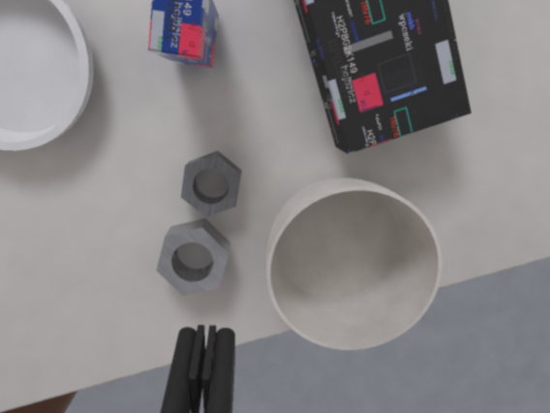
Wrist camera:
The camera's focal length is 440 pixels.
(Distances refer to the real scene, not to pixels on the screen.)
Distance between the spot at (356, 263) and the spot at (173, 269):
11 cm
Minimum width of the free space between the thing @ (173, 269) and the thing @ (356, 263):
2 cm
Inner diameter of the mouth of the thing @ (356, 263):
8 cm
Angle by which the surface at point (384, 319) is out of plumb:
3 degrees
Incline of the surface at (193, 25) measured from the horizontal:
0 degrees
